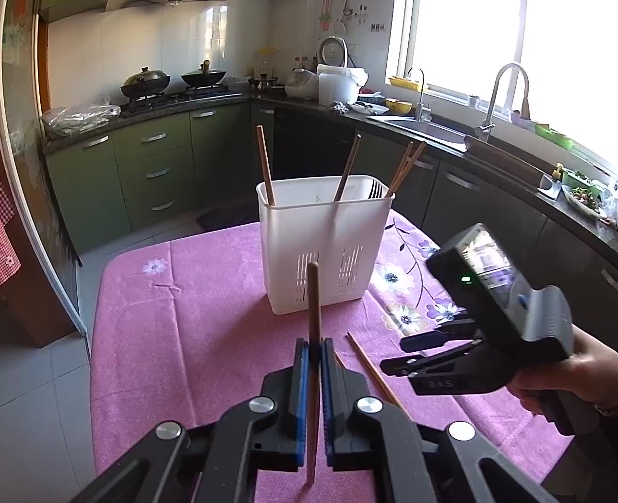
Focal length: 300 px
- Quick one: depth of the surface at (x=442, y=101)?
- About 129.8 centimetres
- Estimate the camera's range to the surface at (x=357, y=351).
- About 33.3 centimetres
- For the surface at (x=110, y=119) and the surface at (x=508, y=438), whose distance to the camera is larger?
- The surface at (x=110, y=119)
- Given the surface at (x=290, y=462) and the surface at (x=384, y=336), return the one closer to the camera.
- The surface at (x=290, y=462)
- Can you tell how far the surface at (x=279, y=37) is from the camera?
- About 188.8 centimetres
- distance the surface at (x=290, y=462) and the surface at (x=110, y=119)
- About 182.4 centimetres
- Can you measure the surface at (x=508, y=438) to the surface at (x=357, y=351)?
- About 22.1 centimetres
